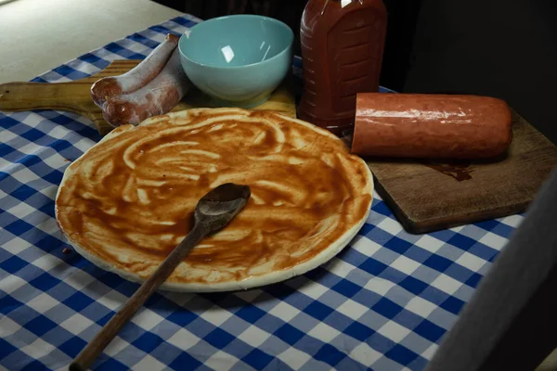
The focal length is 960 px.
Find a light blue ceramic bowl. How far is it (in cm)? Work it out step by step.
Location: (237, 57)
Edges: (181, 60), (291, 55)
Size in the image = sqrt((291 - 181)^2 + (60 - 55)^2) = 110 px
Physical size: about 13.4 cm
Distance from the camera = focal length * physical size / size in the image = 960 * 13.4 / 110 = 116.9 cm
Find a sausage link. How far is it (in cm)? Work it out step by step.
Location: (430, 126)
Edges: (356, 124), (510, 128)
Size in the image = sqrt((510 - 356)^2 + (128 - 124)^2) = 154 px
Physical size: about 16.0 cm
Distance from the camera = focal length * physical size / size in the image = 960 * 16.0 / 154 = 99.7 cm
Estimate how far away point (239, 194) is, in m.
0.938
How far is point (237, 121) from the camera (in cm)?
105.6
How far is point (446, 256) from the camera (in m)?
0.930
